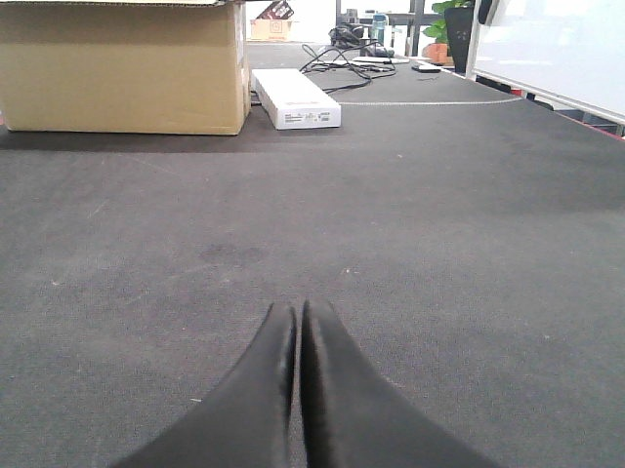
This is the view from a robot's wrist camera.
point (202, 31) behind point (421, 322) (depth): 18.2 in
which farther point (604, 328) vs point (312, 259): point (312, 259)
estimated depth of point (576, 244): 21.7 in
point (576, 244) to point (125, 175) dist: 24.5 in
